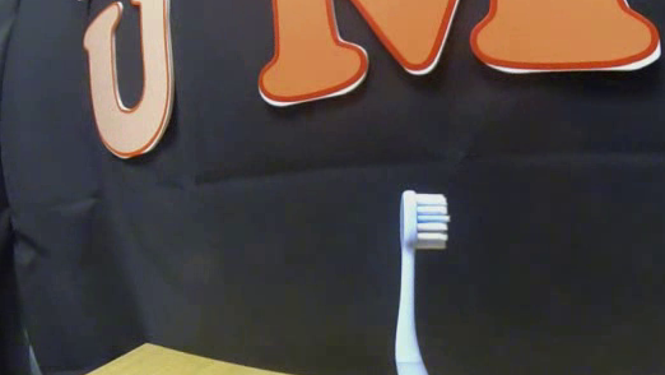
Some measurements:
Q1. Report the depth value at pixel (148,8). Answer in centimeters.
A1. 48.0 centimeters

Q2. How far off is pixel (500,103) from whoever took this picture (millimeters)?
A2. 313 millimeters

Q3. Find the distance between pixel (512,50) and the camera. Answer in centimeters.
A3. 29.2 centimeters

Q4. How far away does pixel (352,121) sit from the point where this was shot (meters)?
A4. 0.382 meters

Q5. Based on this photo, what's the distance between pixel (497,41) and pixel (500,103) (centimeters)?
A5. 6.1 centimeters

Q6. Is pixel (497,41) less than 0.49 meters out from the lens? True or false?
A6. true

